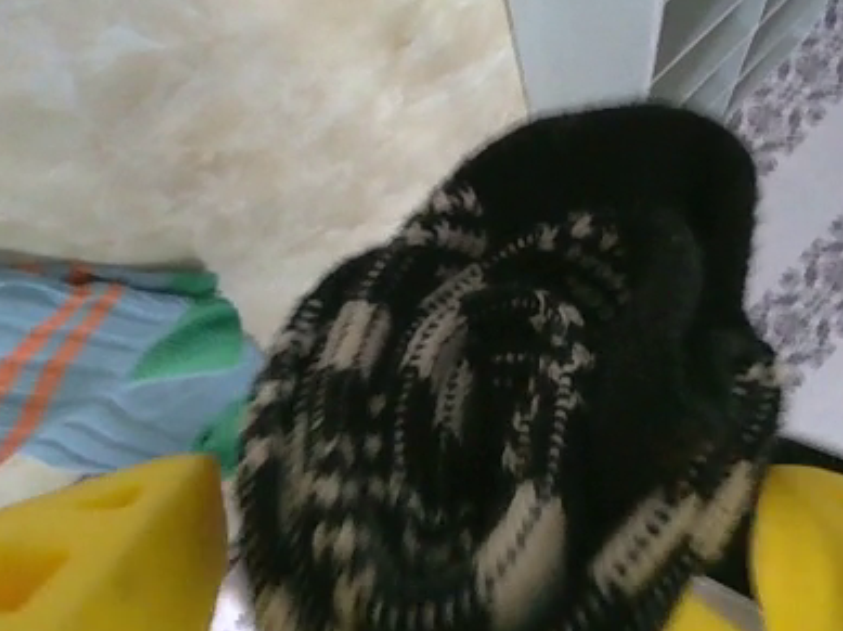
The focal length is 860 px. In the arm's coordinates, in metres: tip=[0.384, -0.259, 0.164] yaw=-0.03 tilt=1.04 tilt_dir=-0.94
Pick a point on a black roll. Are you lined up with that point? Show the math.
Black roll: pixel (499, 404)
Spot straight below the gripper: (322, 332)
Offset right in the image ≈ 0.008 m
Offset up in the image ≈ 0.010 m (measured parallel to the ground, though from here the point appears below the landing spot)
Image right, in the arm's axes = (cos(yaw), sin(yaw)) = (cos(-0.03), sin(-0.03)) = (1.000, -0.030)
Image up, in the arm's axes = (-sin(yaw), cos(yaw)) = (0.030, 1.000)
Move = offset right * image right + offset up * image up = 0.008 * (1.000, -0.030) + 0.010 * (0.030, 1.000) = (0.008, 0.010) m
Goal = tip + move = (0.384, -0.259) + (0.008, 0.010) = (0.392, -0.249) m
Length of the move = sqrt(0.008^2 + 0.010^2) = 0.013 m
Lined up (within 0.02 m)? 0.013 < 0.02, so yes
